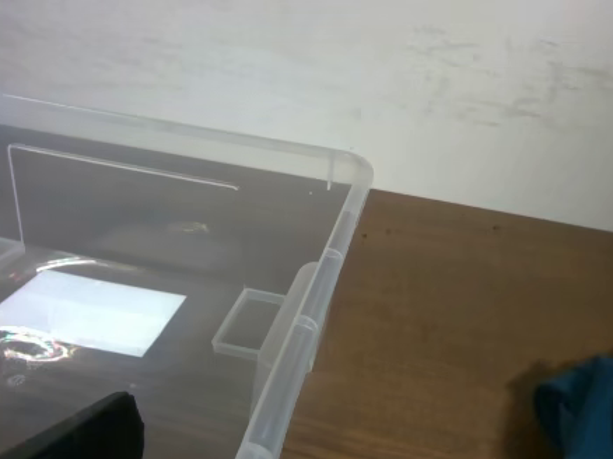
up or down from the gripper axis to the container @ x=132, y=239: Down.
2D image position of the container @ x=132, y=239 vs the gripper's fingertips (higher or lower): Higher.
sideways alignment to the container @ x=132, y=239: 193 millimeters left.
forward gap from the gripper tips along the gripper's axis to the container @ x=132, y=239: 279 millimeters.
